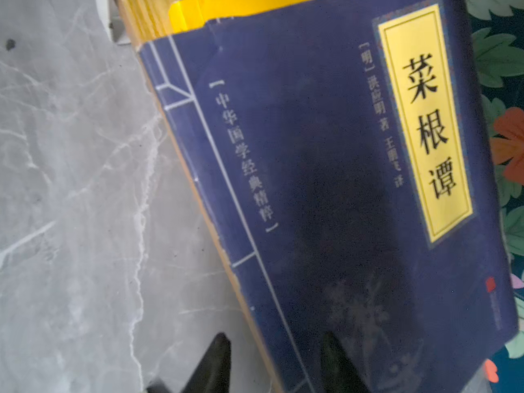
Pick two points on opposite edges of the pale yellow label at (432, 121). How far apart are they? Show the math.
Physical size ≈ 9.4 cm
Endpoints: (407, 13), (457, 224)
Size in the image = √((457 - 407)² + (224 - 13)²) = 217 px
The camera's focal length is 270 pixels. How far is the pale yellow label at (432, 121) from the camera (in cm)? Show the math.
Distance = focal length · physical size / size in the image = 270 · 9.4 / 217 = 11.7 cm
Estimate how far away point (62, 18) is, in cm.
12.2
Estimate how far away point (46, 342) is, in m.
0.114
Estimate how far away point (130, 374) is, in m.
0.129
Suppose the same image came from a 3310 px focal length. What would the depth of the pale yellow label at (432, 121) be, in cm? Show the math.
Distance = focal length · physical size / size in the image = 3310 · 9.4 / 217 = 143.4 cm
